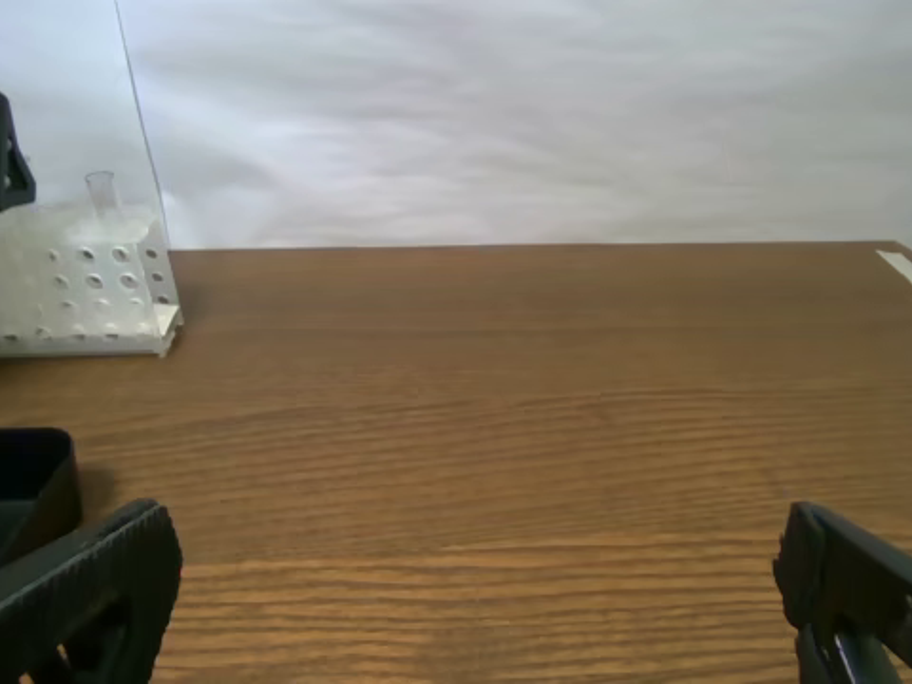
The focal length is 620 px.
Query: I need to line up with the rack at (33, 285). How far sideways? No need to be exact.
Result: 0.31 m left
Query: How far back from the lens is the rack at (33, 285)? No need to be exact.
Result: 0.40 m
